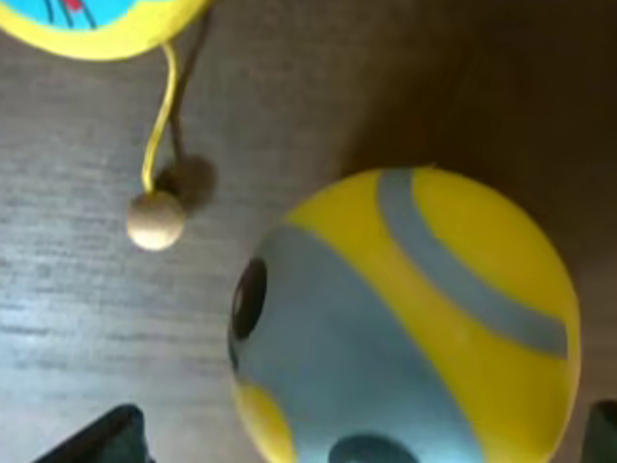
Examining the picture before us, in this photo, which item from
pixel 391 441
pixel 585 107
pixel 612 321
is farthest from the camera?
pixel 612 321

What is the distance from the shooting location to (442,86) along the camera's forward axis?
0.370ft

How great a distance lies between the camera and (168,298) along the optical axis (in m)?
0.149

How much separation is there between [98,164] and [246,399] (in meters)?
0.065

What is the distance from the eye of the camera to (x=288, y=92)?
0.119m

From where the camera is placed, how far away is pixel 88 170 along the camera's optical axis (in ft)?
0.441

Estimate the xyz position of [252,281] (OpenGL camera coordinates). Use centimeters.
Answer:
(-0.8, -0.7, -9.5)

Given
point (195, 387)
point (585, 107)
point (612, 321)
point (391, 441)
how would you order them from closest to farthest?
point (391, 441), point (585, 107), point (612, 321), point (195, 387)

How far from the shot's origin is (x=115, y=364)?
0.531ft

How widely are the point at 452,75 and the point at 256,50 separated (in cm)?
3.7

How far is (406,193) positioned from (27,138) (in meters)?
0.084

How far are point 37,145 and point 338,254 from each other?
0.079m

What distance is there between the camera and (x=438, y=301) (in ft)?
0.266

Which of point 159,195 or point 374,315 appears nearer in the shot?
point 374,315

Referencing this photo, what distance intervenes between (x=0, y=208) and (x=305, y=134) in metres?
0.071

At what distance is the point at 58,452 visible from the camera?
0.081m

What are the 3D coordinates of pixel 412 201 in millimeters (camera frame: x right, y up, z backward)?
(15, 4, -90)

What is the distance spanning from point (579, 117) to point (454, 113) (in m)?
0.024

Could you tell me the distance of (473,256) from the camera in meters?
0.084

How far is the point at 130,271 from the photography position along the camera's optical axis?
146 mm

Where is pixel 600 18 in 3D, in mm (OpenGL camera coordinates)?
(51, 37, -102)

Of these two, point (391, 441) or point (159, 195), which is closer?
point (391, 441)
